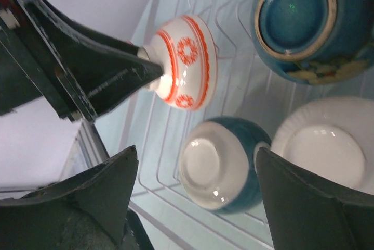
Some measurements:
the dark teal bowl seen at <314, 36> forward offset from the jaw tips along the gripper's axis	6.5 cm.
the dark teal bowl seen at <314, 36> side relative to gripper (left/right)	Right.
